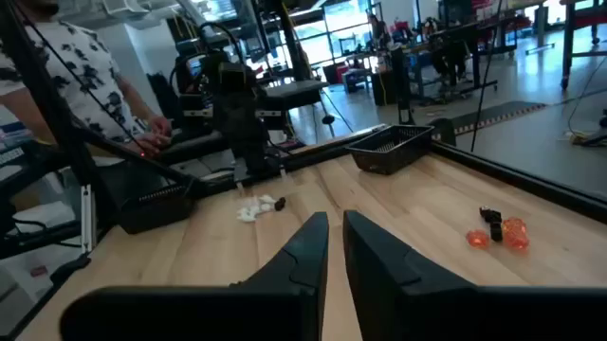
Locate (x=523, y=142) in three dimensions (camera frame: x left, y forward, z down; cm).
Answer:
(-189.7, 267.1, -26.4)

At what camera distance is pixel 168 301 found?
0.034 metres

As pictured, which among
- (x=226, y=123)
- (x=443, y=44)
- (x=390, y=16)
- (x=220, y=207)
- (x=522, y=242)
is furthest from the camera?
(x=390, y=16)

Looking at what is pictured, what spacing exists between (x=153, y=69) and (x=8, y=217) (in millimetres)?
4610

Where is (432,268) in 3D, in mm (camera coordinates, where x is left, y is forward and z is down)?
(-28, 67, 21)

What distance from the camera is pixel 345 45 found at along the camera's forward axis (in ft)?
15.737

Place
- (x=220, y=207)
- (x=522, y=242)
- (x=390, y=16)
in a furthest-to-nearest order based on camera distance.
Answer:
(x=390, y=16) > (x=220, y=207) > (x=522, y=242)

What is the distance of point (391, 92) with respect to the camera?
14.804ft

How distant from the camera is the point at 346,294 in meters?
0.335

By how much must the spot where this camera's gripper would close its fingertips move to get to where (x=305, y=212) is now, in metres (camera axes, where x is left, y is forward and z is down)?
(0.011, 0.429, 0.051)

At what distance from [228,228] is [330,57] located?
15.578 ft

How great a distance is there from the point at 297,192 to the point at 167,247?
25.9cm

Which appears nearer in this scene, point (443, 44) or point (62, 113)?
point (62, 113)

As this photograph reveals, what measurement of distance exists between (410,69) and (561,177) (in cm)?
293.6

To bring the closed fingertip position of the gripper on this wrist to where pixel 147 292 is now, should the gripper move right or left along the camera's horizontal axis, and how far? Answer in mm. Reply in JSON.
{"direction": "left", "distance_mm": 29}

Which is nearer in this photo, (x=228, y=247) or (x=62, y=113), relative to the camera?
(x=228, y=247)

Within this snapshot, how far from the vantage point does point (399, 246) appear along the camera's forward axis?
0.079 meters

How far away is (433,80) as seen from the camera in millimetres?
4375

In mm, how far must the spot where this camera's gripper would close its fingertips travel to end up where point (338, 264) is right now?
294

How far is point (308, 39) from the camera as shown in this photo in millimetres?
4769

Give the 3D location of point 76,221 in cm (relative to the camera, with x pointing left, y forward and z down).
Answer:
(55.0, 72.9, 11.6)

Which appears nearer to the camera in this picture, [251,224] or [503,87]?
[251,224]

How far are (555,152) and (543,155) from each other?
0.382ft

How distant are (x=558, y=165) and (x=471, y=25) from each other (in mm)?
2564

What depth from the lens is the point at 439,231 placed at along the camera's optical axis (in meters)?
0.398

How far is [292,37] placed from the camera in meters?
1.321

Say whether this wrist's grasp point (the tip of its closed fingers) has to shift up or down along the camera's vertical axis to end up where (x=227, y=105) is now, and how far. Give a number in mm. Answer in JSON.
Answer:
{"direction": "up", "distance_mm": 135}
